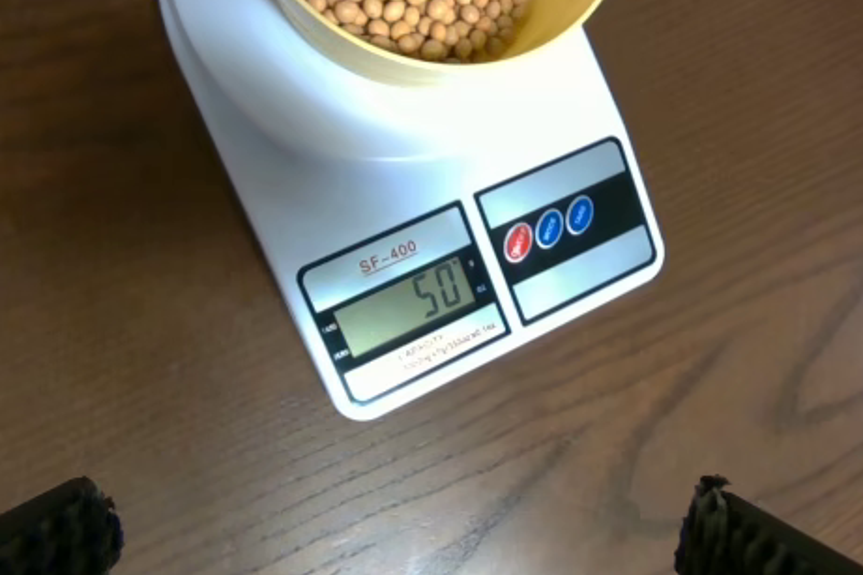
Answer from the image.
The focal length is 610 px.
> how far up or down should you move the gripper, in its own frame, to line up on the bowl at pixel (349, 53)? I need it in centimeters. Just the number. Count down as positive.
-6.2
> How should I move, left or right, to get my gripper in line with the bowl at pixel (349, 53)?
left
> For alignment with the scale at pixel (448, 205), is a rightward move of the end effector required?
yes
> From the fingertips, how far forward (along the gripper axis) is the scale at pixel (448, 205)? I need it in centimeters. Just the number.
15.1
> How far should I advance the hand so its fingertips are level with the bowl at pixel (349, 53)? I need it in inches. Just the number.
4.6
